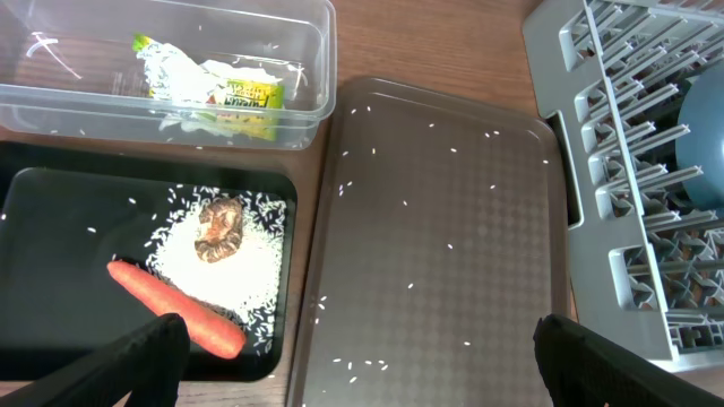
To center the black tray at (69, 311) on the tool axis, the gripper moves 26 cm left and 15 cm down.
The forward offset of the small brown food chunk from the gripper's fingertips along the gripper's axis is 21 cm.
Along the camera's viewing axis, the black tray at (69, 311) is 32 cm out.
